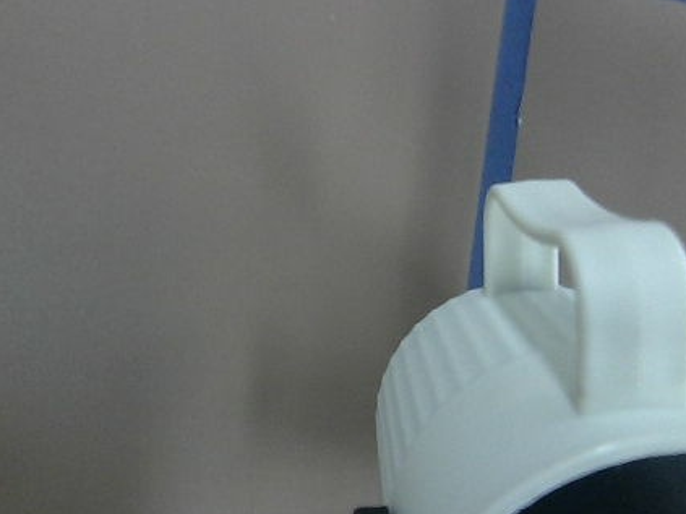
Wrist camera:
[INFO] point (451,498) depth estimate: 11.6 cm
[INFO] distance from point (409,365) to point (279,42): 11.3 cm
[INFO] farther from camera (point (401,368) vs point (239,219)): Point (239,219)
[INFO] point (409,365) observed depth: 15.3 cm
